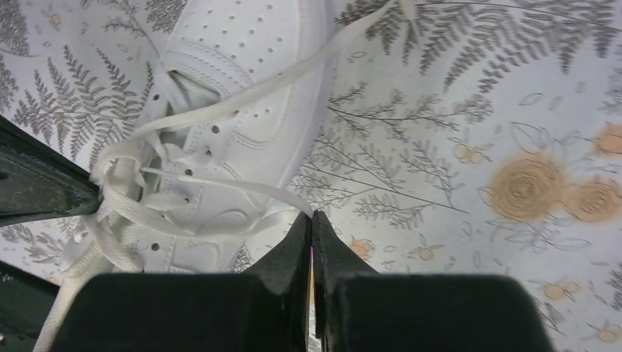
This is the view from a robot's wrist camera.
**How far away does the spot at pixel (525, 262) sit from the point where this was shot? Tell me briefly.**
It's about 216 mm away.

**The spot at pixel (308, 101): more than 90 mm from the lens or not?**
Yes

**Give me the depth of the spot at pixel (523, 70). Tell me briefly.**
Close to 189 mm.

**I want the one farther from the camera, the spot at pixel (249, 66) or the spot at pixel (378, 171). Tell me briefly.**
Farther: the spot at pixel (378, 171)

**What's the distance to the spot at pixel (530, 198) from the camera position? Tell me briefly.**
Looks like 206 mm.

**What depth would a depth sensor at the camera report for the spot at pixel (404, 224)? Tell me briefly.**
The camera is 226 mm from the spot at pixel (404, 224).

